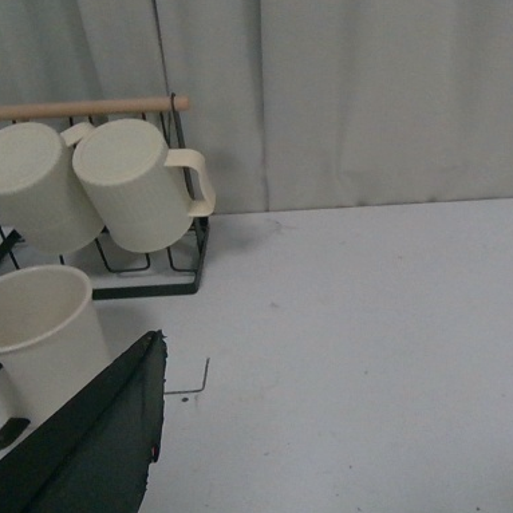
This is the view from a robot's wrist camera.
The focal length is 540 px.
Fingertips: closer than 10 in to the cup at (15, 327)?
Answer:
nope
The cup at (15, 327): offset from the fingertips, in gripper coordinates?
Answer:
9.8 in left / 8.6 in down / 9.5 in forward
